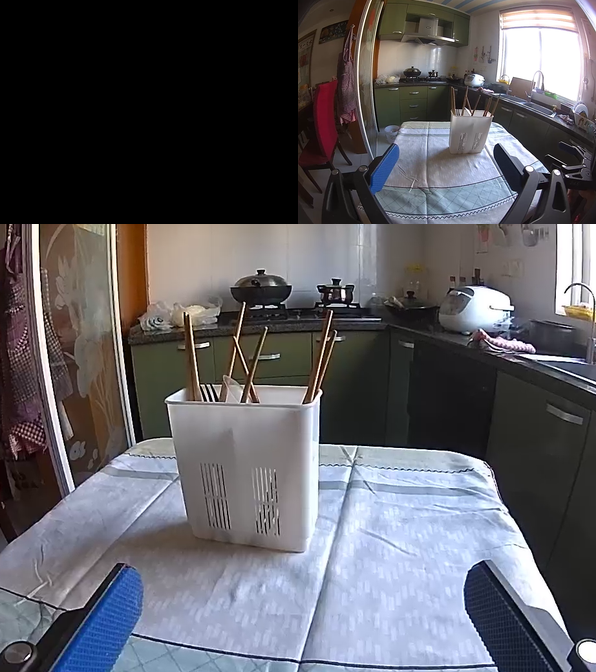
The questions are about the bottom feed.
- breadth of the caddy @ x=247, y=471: 14.0 centimeters
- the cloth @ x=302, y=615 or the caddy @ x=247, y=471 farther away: the caddy
